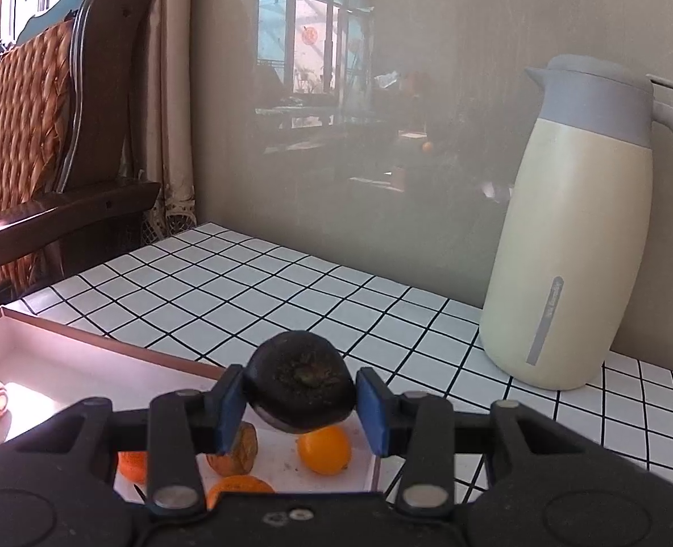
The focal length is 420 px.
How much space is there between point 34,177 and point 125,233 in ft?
0.588

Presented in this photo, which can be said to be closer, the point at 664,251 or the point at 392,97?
the point at 664,251

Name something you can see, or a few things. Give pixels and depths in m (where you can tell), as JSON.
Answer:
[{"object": "brown fruit", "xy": [237, 453]}, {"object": "cream thermos jug", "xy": [586, 236], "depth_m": 0.280}, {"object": "checkered table", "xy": [313, 293], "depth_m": 0.466}, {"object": "dark round fruit", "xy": [300, 388], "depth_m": 0.124}]

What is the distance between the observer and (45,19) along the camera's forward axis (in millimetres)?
588

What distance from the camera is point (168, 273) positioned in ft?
1.575

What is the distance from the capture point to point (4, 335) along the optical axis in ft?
0.950

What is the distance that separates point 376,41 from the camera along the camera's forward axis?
0.450 meters

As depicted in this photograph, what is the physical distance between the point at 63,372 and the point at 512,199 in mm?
403

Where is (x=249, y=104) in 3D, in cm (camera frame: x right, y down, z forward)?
(-12.4, -24.5, 57.3)

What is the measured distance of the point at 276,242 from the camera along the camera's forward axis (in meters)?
0.625

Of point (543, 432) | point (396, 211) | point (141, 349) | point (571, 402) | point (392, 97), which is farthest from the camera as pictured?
point (396, 211)

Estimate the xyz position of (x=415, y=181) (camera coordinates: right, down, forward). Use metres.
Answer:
(0.094, -0.108, 0.487)

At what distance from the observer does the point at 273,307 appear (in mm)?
433

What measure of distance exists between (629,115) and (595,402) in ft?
0.800

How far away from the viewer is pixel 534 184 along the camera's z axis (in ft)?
1.004

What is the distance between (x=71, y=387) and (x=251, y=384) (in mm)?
244

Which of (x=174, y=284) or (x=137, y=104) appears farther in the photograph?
(x=137, y=104)

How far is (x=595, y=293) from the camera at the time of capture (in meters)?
0.291
